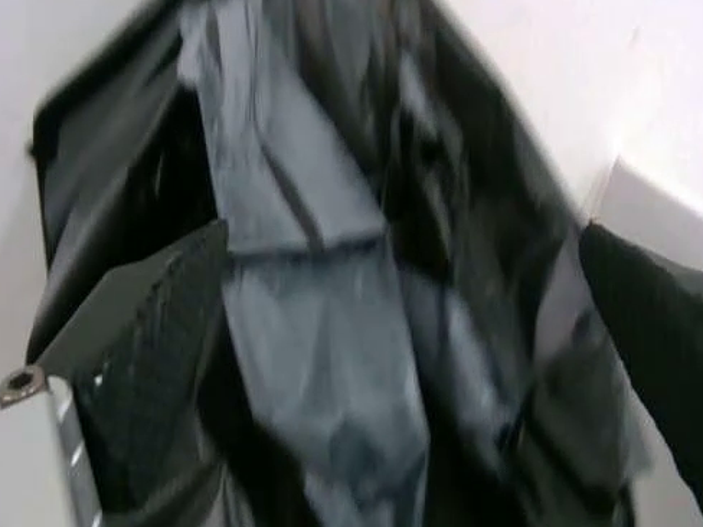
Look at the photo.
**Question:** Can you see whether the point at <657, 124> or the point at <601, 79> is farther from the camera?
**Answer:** point at <657, 124>

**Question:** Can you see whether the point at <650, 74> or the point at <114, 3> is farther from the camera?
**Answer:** point at <650, 74>

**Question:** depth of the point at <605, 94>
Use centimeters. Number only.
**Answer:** 56.2

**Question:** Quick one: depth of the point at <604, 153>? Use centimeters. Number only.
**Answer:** 61.4

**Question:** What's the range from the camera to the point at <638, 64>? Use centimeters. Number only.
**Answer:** 57.1

